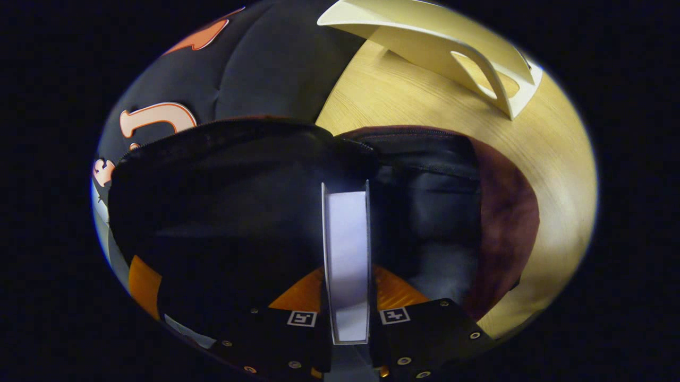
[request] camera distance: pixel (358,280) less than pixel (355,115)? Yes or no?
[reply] Yes.
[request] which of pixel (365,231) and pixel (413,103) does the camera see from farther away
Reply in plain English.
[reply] The farther one is pixel (413,103).
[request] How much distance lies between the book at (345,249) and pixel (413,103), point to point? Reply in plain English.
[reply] I get 10.2 in.
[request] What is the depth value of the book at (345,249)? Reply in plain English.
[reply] Depth: 5.0 in.
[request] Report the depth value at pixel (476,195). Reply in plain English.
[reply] I'd say 5.0 in.
